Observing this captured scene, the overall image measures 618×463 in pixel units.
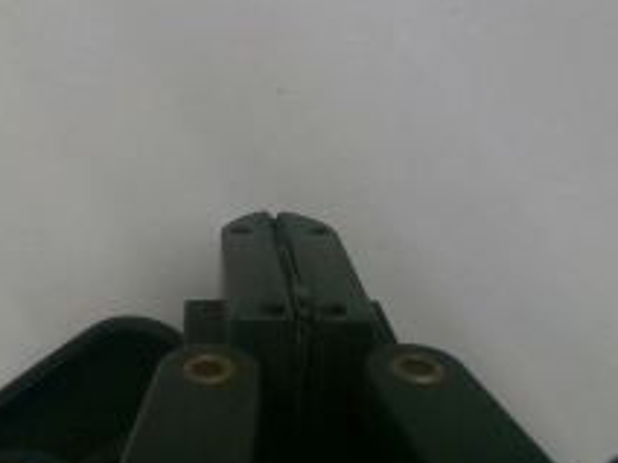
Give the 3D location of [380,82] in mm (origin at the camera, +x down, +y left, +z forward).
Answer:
(-32, -15, 138)

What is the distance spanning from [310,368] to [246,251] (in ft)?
0.07

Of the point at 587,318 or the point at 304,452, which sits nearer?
the point at 304,452

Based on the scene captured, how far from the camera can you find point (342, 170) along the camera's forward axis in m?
0.13

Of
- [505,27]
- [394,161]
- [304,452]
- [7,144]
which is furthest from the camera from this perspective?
[505,27]

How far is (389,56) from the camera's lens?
5.54 inches

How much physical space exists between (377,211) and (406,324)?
0.89 inches

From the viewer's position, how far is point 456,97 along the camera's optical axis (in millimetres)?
141

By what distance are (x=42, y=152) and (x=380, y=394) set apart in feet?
0.26

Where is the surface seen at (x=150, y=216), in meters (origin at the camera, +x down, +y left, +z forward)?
(-0.003, 0.029, 0.113)

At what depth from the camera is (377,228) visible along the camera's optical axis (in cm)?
12.5

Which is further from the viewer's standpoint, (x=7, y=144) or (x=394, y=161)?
(x=394, y=161)

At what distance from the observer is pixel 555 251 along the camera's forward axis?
13.4 centimetres

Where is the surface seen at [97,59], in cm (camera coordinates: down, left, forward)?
(-3.4, 4.2, 12.2)

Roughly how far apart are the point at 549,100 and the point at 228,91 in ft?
0.23

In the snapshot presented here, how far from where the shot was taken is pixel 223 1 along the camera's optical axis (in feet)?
0.44

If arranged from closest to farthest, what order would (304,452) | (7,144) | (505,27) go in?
(304,452) < (7,144) < (505,27)

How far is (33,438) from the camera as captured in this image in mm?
82

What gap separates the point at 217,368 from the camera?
0.07 metres

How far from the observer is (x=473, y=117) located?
14.1 cm

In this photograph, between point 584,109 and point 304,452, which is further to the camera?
point 584,109

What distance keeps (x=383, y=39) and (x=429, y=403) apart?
0.321ft

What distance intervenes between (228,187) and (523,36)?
0.08 m
